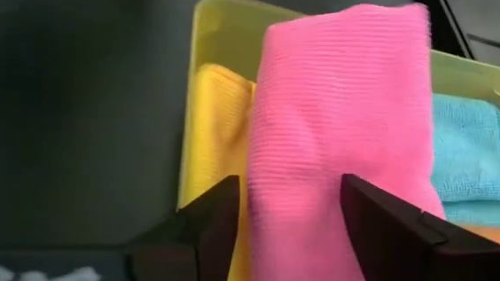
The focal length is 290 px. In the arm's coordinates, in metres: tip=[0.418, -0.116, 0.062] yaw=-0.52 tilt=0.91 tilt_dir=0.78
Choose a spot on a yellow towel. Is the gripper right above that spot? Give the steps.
Yellow towel: pixel (214, 109)
Spot straight below the gripper: (289, 186)
Gap right in the picture ≈ -0.029 m
Gap up in the picture ≈ 0.037 m
Picture right, in the arm's axes = (cos(yaw), sin(yaw)) = (cos(-0.52), sin(-0.52)) = (0.868, -0.497)
Picture up, in the arm's axes = (-sin(yaw), cos(yaw)) = (0.497, 0.868)
Move = gap right · picture right + gap up · picture up = -0.029 · (0.868, -0.497) + 0.037 · (0.497, 0.868) = (-0.007, 0.047) m
Goal = tip + move = (0.418, -0.116) + (-0.007, 0.047) = (0.411, -0.069) m
Distance to move = √((-0.007)² + 0.047²) = 0.048 m
Lined up (within 0.02 m)? 0.048 ≥ 0.02, so no
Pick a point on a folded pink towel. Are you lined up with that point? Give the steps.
Folded pink towel: pixel (332, 127)
Spot straight below the gripper: (289, 186)
Gap right in the picture ≈ 0.013 m
Gap up in the picture ≈ 0.021 m
Picture right, in the arm's axes = (cos(yaw), sin(yaw)) = (cos(-0.52), sin(-0.52)) = (0.868, -0.497)
Picture up, in the arm's axes = (-sin(yaw), cos(yaw)) = (0.497, 0.868)
Move = gap right · picture right + gap up · picture up = 0.013 · (0.868, -0.497) + 0.021 · (0.497, 0.868) = (0.022, 0.012) m
Goal = tip + move = (0.418, -0.116) + (0.022, 0.012) = (0.440, -0.104) m
Distance to move = √(0.022² + 0.012²) = 0.025 m
Lined up (within 0.02 m)? 0.025 ≥ 0.02, so no
